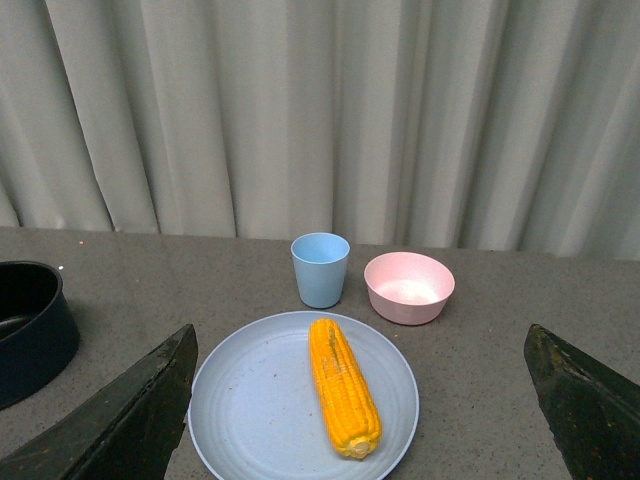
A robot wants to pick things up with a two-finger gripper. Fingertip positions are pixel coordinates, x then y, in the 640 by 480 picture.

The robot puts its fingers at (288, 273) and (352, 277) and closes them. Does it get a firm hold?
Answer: Yes

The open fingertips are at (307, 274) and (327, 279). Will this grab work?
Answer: No

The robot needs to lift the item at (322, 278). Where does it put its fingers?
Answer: [[285, 276], [353, 280]]

